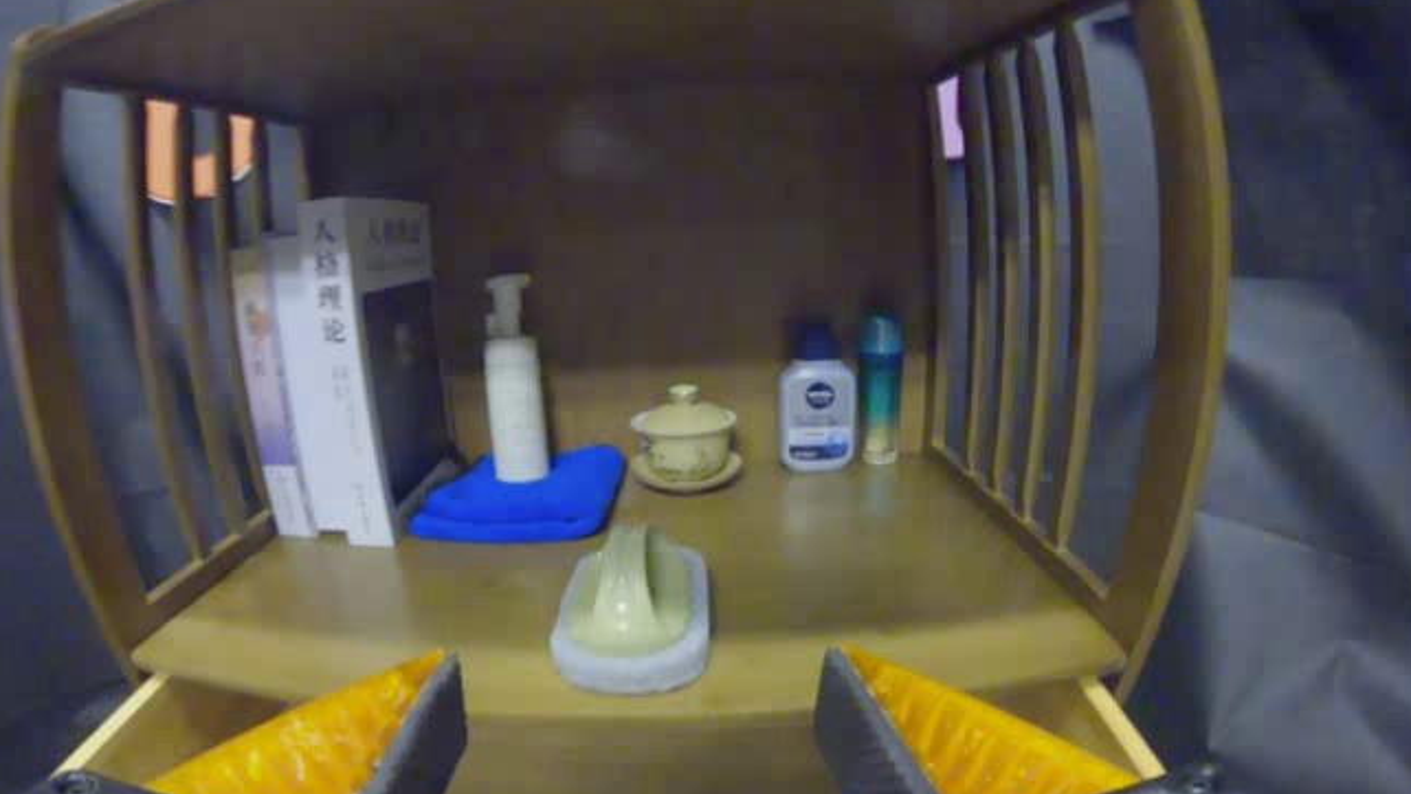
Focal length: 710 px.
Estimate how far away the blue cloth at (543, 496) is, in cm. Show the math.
Physical size ≈ 14.4 cm
Endpoints: (421, 509), (618, 489)
Apparent size = √((618 - 421)² + (509 - 489)²) = 198 px
Depth = focal length × physical size / apparent size = 710 × 14.4 / 198 = 51.6 cm
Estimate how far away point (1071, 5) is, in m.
0.280
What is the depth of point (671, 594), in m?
0.321
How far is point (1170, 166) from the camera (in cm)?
22.4
